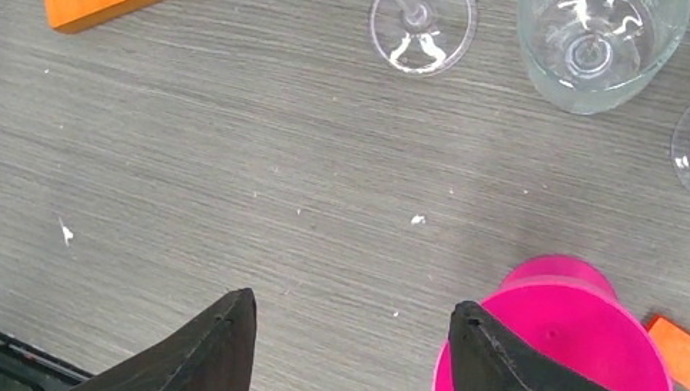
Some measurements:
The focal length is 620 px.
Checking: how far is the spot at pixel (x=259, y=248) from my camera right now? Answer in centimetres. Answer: About 43 centimetres
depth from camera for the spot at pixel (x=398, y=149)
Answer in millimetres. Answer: About 399 millimetres
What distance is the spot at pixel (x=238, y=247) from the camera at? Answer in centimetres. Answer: About 44 centimetres
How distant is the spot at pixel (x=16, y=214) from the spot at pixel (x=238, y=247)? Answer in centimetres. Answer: About 20 centimetres
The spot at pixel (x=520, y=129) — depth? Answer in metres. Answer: About 0.37 metres
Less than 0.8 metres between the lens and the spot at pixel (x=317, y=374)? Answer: Yes
